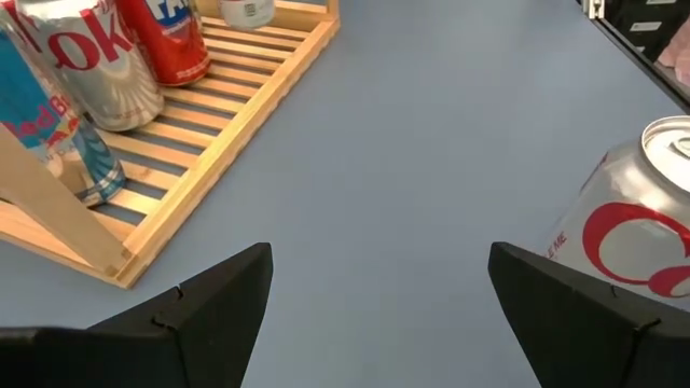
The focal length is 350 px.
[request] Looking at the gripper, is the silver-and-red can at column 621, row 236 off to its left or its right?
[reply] Right.
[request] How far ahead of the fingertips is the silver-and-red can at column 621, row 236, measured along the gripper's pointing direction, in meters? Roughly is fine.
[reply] ~0.04 m.
